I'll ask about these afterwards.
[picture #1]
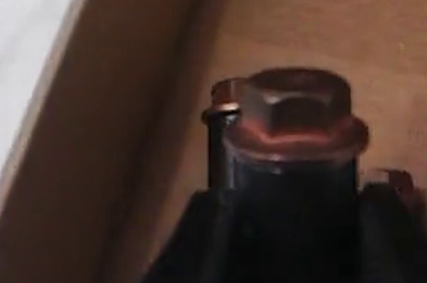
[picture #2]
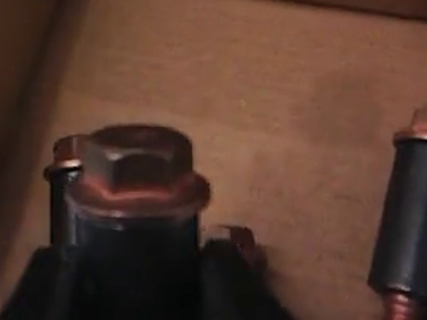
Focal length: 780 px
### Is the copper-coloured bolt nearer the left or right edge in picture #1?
Right.

